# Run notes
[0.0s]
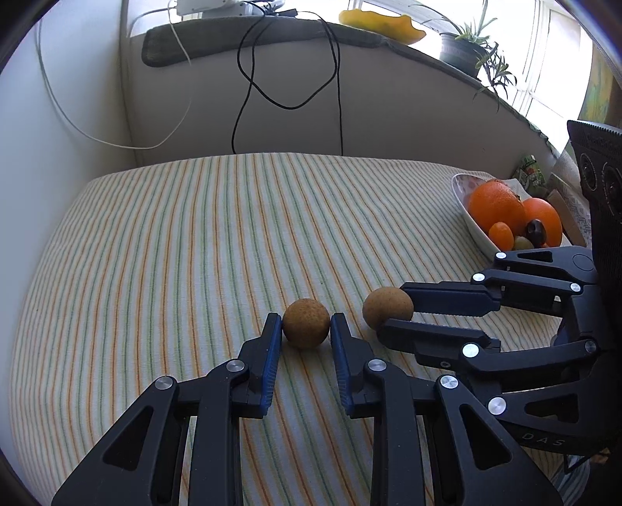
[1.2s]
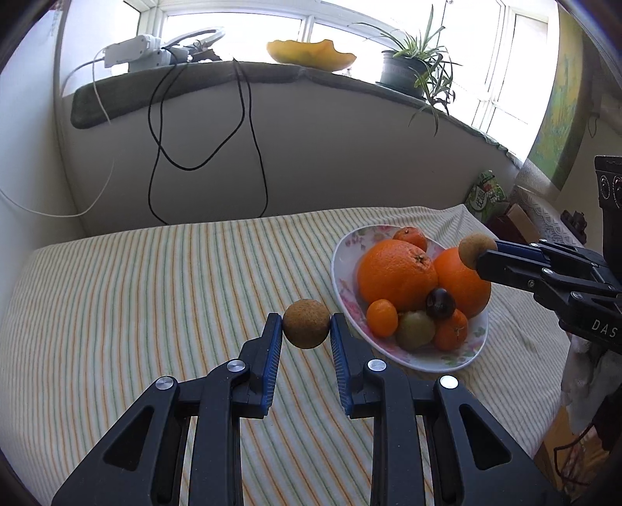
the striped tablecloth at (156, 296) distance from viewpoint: 18 centimeters
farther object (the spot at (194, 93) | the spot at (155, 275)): the spot at (194, 93)
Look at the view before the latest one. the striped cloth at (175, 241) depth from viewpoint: 15 centimeters
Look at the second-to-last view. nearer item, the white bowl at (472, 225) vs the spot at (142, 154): the white bowl at (472, 225)
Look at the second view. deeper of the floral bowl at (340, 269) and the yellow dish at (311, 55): the yellow dish
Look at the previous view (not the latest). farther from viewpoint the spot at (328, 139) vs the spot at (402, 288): the spot at (328, 139)
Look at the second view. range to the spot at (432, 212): 38 centimeters
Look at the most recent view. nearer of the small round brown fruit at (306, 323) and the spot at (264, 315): the small round brown fruit at (306, 323)
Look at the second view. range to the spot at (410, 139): 49 centimeters
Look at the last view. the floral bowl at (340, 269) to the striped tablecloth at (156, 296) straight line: 17 centimeters
